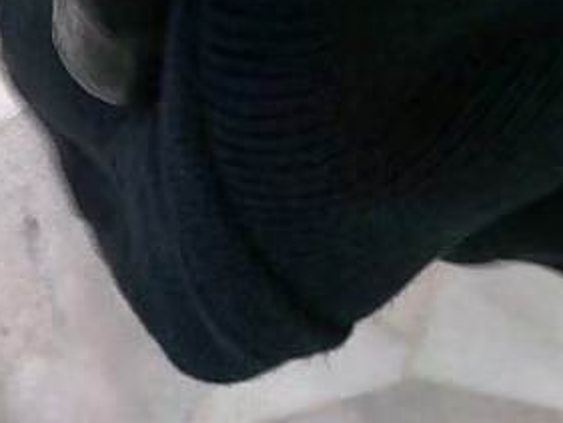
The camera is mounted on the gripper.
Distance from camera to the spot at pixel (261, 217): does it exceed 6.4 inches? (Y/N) N
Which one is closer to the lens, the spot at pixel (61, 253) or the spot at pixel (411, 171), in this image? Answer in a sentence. The nearer one is the spot at pixel (411, 171).
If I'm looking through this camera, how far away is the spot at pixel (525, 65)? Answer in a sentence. It's about 2.6 inches away.
